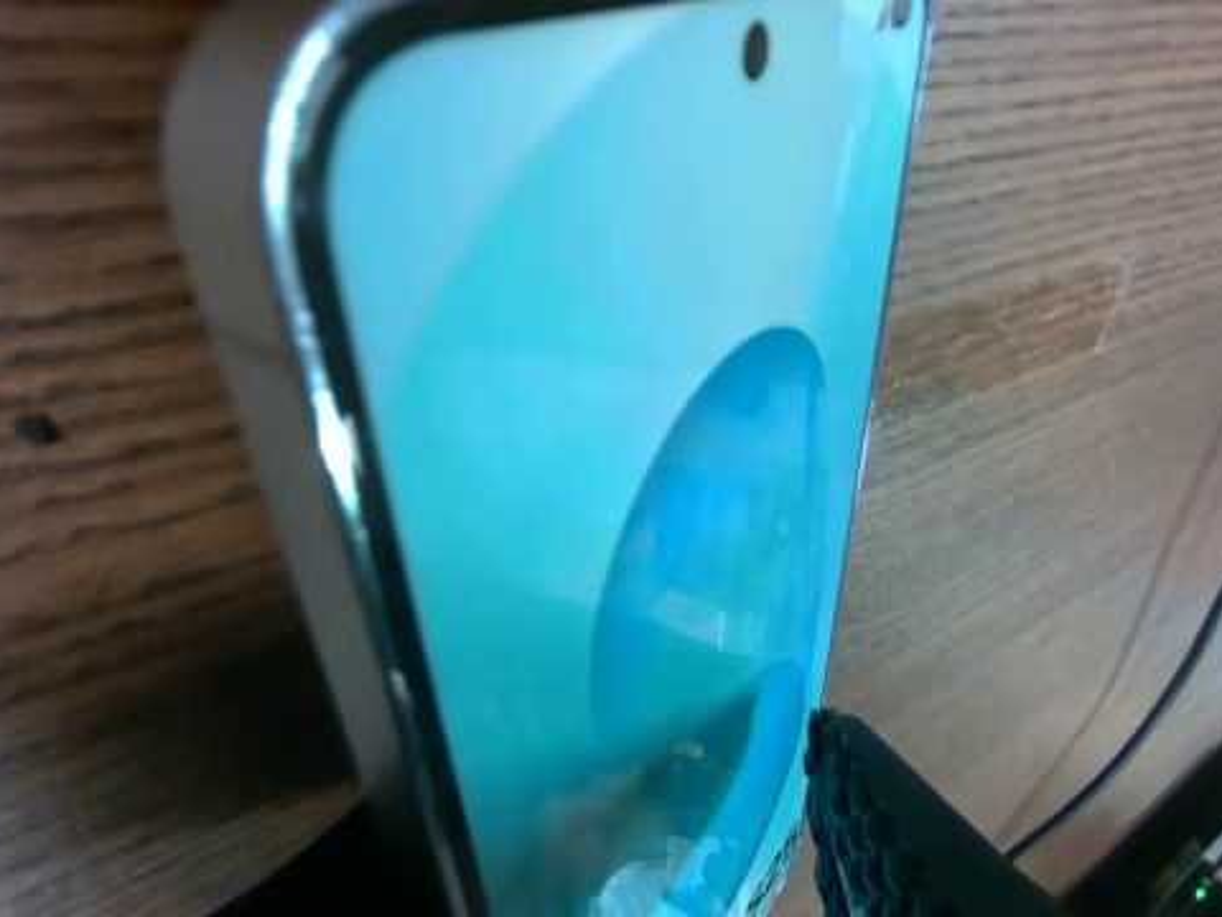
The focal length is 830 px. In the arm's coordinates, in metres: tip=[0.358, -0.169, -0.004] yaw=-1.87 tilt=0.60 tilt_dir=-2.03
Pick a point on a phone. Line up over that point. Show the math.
Phone: pixel (533, 205)
Spot straight below the gripper: (660, 752)
Gap right in the image ≈ -0.012 m
Gap up in the image ≈ 0.064 m
Image right, in the arm's axes = (cos(yaw), sin(yaw)) = (cos(-1.87), sin(-1.87)) = (-0.295, -0.956)
Image up, in the arm's axes = (-sin(yaw), cos(yaw)) = (0.956, -0.295)
Move = gap right × image right + gap up × image up = -0.012 × (-0.295, -0.956) + 0.064 × (0.956, -0.295) = (0.065, -0.007) m
Goal = tip + move = (0.358, -0.169) + (0.065, -0.007) = (0.423, -0.176) m
Length of the move = √(0.065² + (-0.007)²) = 0.065 m
Already lined up (within 0.02 m)? 0.065 ≥ 0.02, so no
